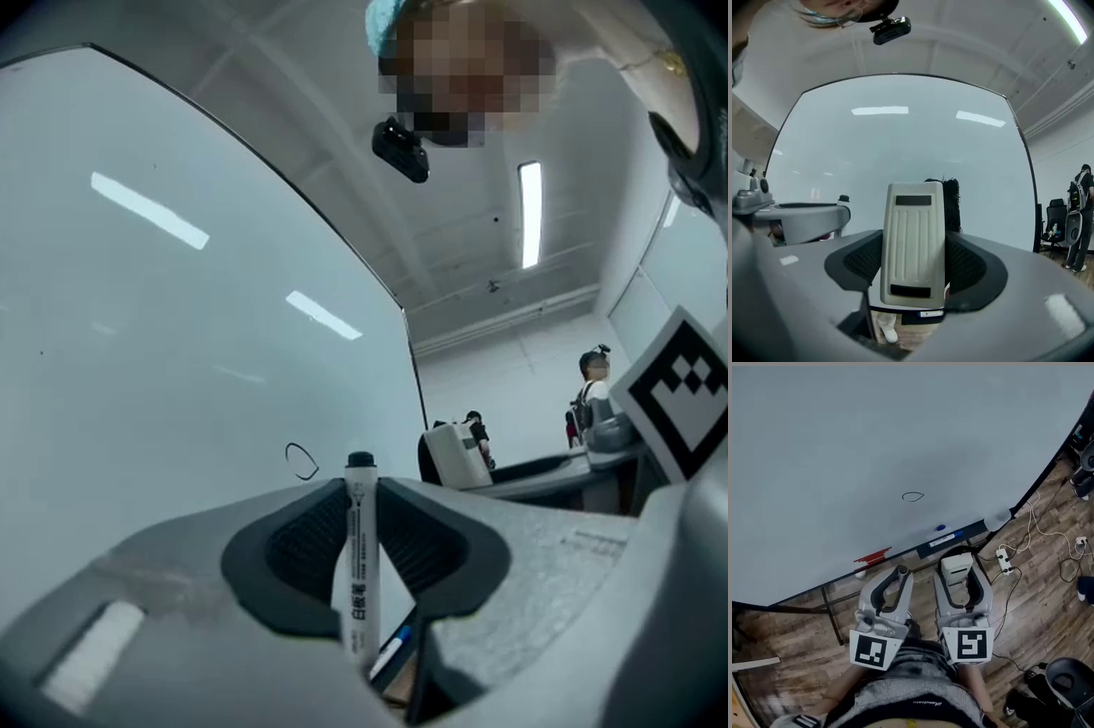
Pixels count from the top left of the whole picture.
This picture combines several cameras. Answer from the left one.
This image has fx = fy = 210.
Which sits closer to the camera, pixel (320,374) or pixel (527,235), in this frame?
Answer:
Pixel (320,374)
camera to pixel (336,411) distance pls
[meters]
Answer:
0.344 m
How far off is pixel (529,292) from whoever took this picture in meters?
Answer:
2.850 m
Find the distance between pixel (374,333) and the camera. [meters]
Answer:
0.586 m
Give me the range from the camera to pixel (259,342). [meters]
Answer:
0.251 m
